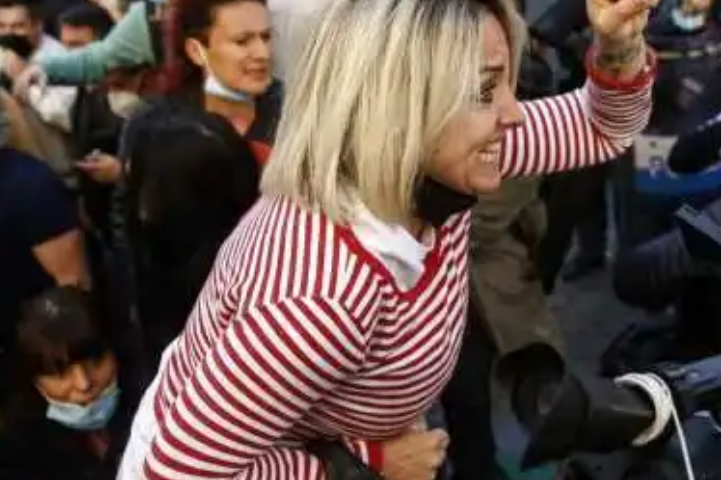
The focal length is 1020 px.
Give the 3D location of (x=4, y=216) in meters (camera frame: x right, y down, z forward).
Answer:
(-1.01, -0.07, 3.09)

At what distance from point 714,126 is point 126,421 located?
2.16 m

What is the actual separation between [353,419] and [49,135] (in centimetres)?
267

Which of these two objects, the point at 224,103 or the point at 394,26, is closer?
the point at 394,26

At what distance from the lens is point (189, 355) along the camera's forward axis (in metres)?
1.62

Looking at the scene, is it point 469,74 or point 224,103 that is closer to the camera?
point 469,74

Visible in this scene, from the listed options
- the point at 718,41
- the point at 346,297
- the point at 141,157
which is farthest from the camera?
the point at 718,41

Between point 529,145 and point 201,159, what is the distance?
903mm

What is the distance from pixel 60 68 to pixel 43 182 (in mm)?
935

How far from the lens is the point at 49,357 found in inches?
102

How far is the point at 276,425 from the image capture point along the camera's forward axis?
57.4 inches

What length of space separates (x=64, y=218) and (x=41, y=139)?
2.83 feet

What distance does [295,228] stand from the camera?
147 cm

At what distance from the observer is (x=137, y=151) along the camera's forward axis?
99.7 inches

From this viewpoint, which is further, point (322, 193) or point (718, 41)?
point (718, 41)

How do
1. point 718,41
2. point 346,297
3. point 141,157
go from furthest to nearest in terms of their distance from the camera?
point 718,41 > point 141,157 > point 346,297

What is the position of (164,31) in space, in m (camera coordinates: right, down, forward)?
(-0.61, -0.66, 3.30)

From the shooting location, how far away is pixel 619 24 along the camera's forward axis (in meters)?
1.70

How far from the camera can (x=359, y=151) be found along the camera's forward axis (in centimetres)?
144

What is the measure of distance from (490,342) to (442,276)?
126 centimetres

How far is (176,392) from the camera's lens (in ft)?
5.31

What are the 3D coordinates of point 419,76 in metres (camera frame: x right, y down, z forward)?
(0.08, -0.23, 1.42)

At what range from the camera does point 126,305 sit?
4010 millimetres
